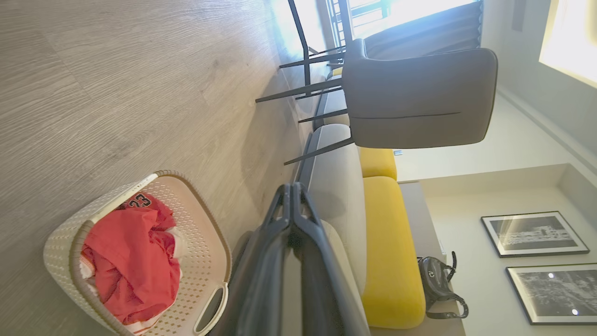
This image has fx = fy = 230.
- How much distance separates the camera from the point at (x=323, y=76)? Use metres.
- 2.250 metres
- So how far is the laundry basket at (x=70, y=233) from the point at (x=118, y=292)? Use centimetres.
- 14.0 centimetres
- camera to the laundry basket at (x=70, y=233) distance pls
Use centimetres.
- 28.9 centimetres
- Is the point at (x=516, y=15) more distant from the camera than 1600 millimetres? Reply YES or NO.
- YES
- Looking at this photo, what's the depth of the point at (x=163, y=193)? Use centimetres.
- 45.7 centimetres
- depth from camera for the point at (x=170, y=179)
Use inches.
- 16.7 inches
